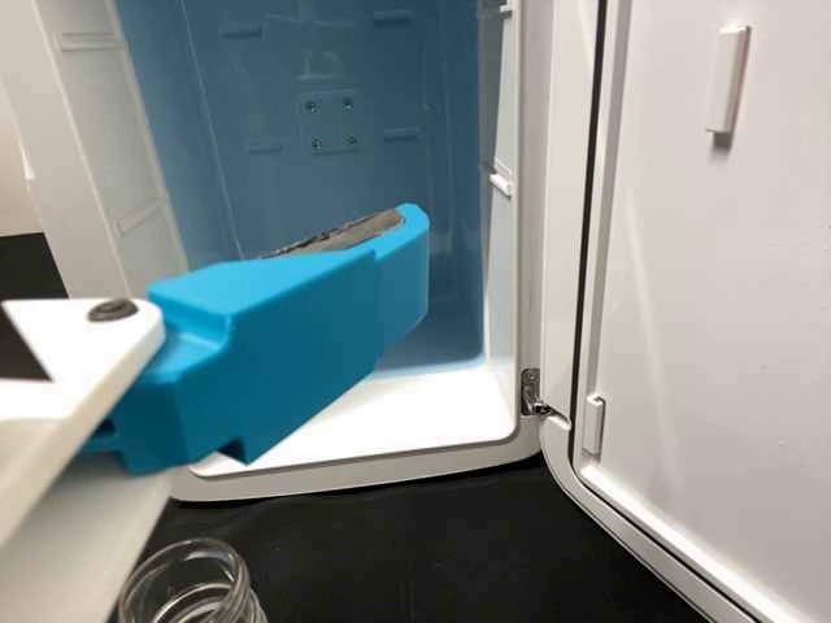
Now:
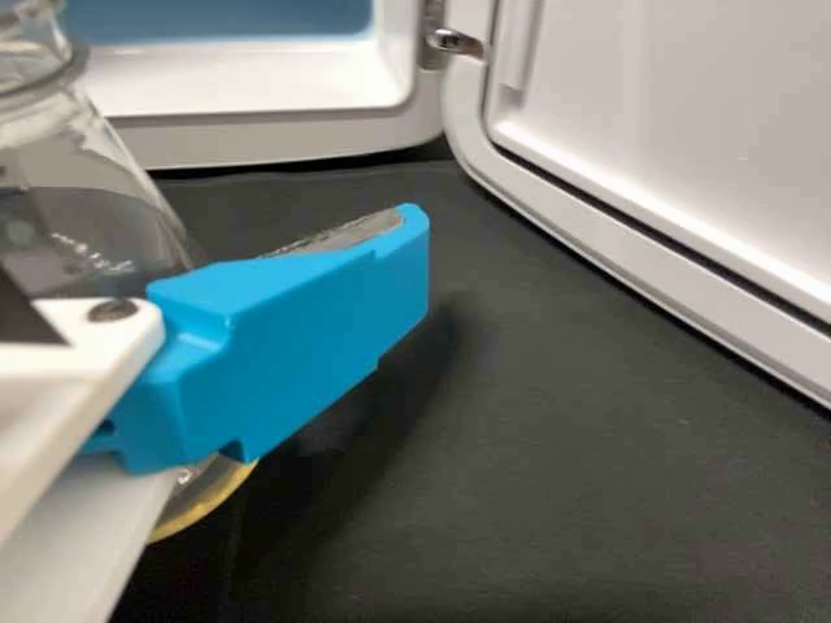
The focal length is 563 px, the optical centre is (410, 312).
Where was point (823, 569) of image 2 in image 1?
out of view
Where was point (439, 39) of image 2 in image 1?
[534, 407]
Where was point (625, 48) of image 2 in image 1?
[663, 454]
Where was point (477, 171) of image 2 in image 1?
[568, 491]
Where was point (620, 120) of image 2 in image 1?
[667, 495]
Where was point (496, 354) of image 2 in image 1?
out of view
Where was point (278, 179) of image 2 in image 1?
[420, 487]
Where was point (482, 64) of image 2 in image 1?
[567, 428]
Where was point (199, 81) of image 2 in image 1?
[367, 415]
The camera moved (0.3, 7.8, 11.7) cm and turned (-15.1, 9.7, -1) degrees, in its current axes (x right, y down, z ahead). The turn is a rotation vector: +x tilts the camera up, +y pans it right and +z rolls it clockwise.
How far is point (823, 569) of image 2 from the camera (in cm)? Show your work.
Same point in image 1: out of view, so can't triangulate
Depth by eye: about 14.4 cm
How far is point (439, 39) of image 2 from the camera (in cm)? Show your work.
Same point in image 1: (534, 407)
Lens distortion: small
With the camera's turn undone = (534, 407) rotated by (15.1, -9.7, 1) degrees = (435, 258)
Disparity in y = 258 - 39 = 219 px
Pixels from centre = 258 - 312 = -54 px
Depth = (focal length * move down - pixels from centre * move ahead) / disparity = (563 * 7.8 - (-54) * 11.7) / 219 = (4391.4 - (-631.8)) / 219 = 5023.2 / 219 = 22.9 cm
